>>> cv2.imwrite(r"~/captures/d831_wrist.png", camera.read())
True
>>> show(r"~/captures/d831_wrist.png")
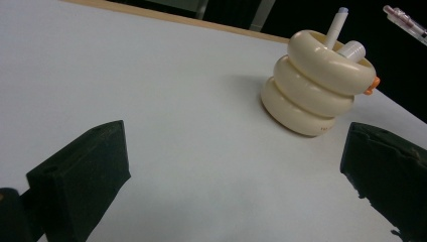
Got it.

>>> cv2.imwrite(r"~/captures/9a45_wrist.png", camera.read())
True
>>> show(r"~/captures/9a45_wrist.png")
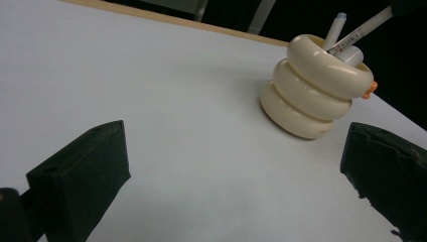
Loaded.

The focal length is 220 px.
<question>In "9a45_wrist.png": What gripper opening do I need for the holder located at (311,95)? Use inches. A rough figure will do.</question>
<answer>4</answer>
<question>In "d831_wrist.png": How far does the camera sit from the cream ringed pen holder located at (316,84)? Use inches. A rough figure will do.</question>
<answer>9</answer>
